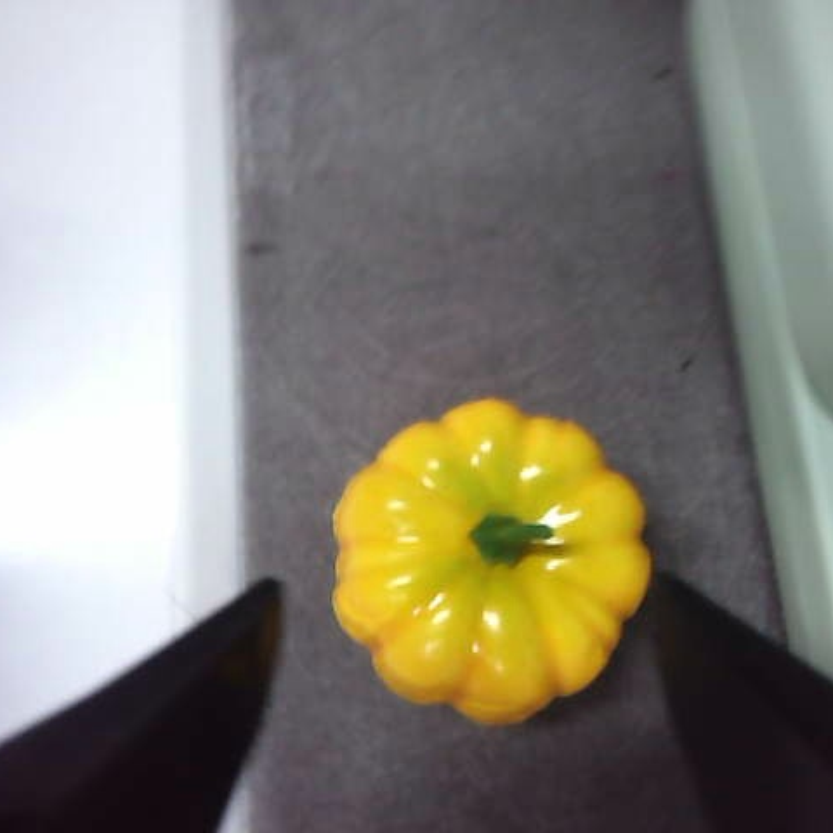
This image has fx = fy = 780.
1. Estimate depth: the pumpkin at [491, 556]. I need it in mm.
182 mm.
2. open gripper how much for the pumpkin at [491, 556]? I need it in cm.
7.5 cm.
